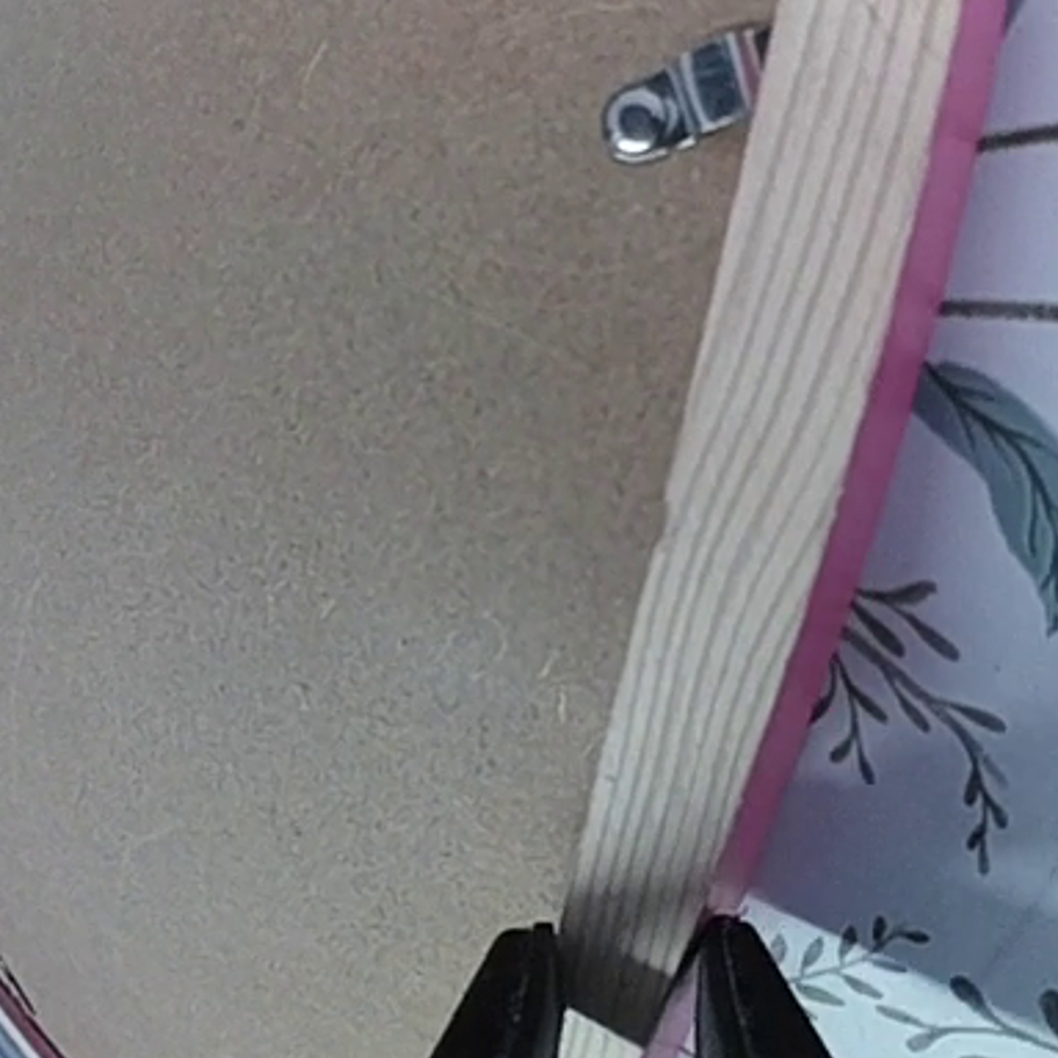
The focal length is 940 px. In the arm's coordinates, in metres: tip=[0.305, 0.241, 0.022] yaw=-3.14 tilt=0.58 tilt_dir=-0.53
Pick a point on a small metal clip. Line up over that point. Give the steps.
Small metal clip: pixel (658, 114)
Where the gripper would land: (627, 961)
Offset right in the picture ≈ -0.001 m
Offset up in the picture ≈ 0.088 m
Picture right, in the arm's axes = (cos(yaw), sin(yaw)) = (cos(-3.14), sin(-3.14)) = (-1.000, -0.002)
Picture up, in the arm's axes = (-sin(yaw), cos(yaw)) = (0.002, -1.000)
Move = offset right × picture right + offset up × picture up = -0.001 × (-1.000, -0.002) + 0.088 × (0.002, -1.000) = (0.001, -0.088) m
Goal = tip + move = (0.305, 0.241) + (0.001, -0.088) = (0.306, 0.153) m
Length of the move = √(0.001² + (-0.088)²) = 0.088 m
Lined up before the move (within 0.02 m)? 0.088 ≥ 0.02, so no
